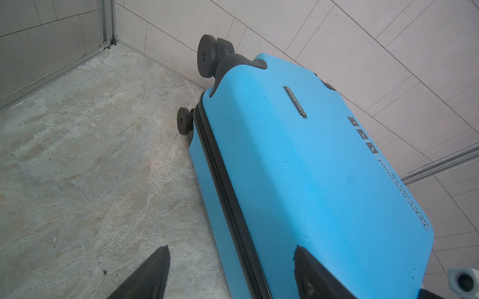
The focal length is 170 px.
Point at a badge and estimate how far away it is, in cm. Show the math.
Position in the image: (295, 102)
Endpoints: (285, 85), (305, 118)
Apparent span = sqrt((305 - 285)^2 + (118 - 85)^2) = 39 px
Real span ≈ 5.1 cm
Depth = focal length * real span / apparent span = 170 * 5.1 / 39 = 22.2 cm
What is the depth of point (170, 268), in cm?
25.0
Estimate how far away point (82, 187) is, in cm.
25.5
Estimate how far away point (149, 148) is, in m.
0.34
